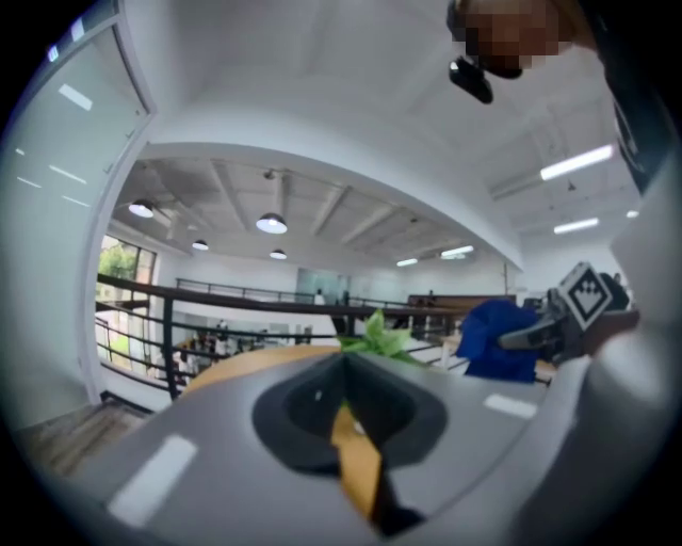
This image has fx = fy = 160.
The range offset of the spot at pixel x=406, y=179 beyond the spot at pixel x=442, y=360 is 1.0 ft.
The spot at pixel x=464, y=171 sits 7.3 ft from the camera.
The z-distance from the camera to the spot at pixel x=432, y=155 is 6.1 ft.
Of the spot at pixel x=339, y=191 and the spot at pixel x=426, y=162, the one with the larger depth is the spot at pixel x=339, y=191.
